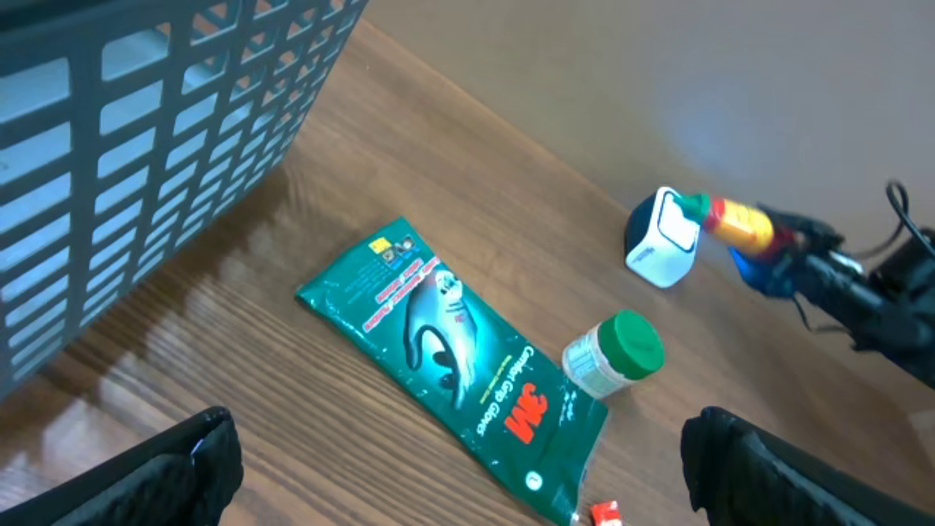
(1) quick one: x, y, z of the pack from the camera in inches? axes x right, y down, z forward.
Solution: [-2.8, 1.0, 16.2]
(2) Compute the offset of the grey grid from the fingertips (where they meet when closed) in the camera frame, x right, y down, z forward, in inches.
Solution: [-6.2, -2.5, 4.4]
